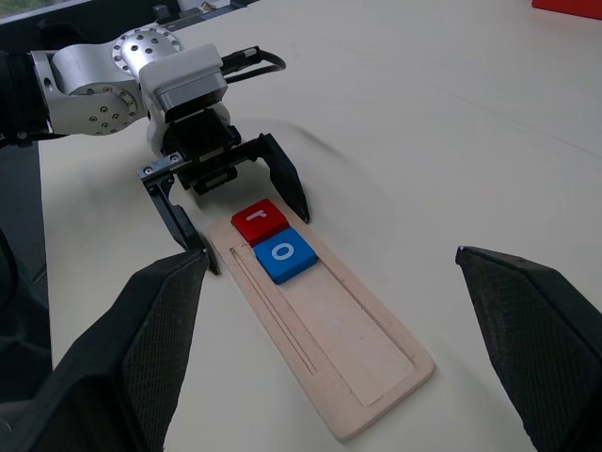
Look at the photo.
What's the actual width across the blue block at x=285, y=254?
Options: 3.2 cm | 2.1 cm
3.2 cm
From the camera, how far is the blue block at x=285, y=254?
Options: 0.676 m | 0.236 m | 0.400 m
0.236 m
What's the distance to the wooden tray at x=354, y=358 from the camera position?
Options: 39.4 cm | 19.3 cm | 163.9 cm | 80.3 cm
19.3 cm
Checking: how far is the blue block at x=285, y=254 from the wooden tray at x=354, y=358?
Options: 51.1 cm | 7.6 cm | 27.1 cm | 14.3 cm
7.6 cm
